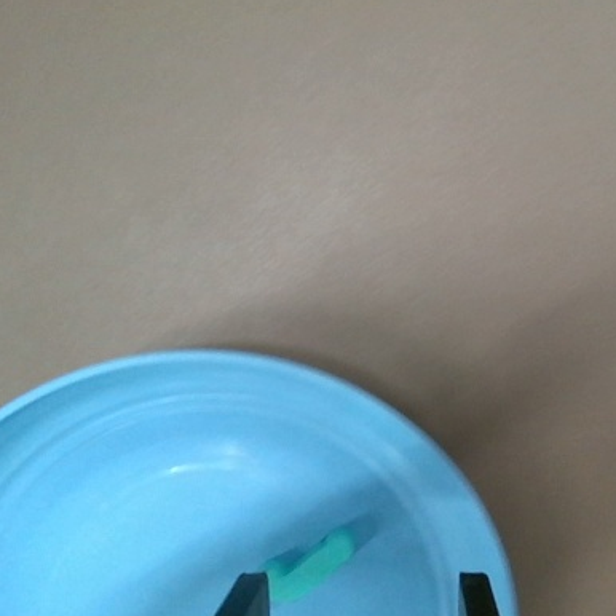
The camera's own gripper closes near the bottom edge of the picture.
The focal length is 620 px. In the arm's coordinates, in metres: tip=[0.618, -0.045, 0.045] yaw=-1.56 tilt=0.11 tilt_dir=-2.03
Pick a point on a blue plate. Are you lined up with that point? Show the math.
Blue plate: at (85, 527)
Going straight down, the gripper lands at: (357, 538)
Error right in the picture ≈ -0.088 m
Error up in the picture ≈ 0.009 m
Picture right, in the arm's axes = (cos(yaw), sin(yaw)) = (cos(-1.56), sin(-1.56)) = (0.011, -1.000)
Picture up, in the arm's axes = (-sin(yaw), cos(yaw)) = (1.000, 0.011)
Move = error right · picture right + error up · picture up = -0.088 · (0.011, -1.000) + 0.009 · (1.000, 0.011) = (0.008, 0.088) m
New position = tip + move = (0.618, -0.045) + (0.008, 0.088) = (0.626, 0.043) m
Length of the move = √(0.008² + 0.088²) = 0.088 m
Lined up (within 0.02 m)? 0.088 ≥ 0.02, so no
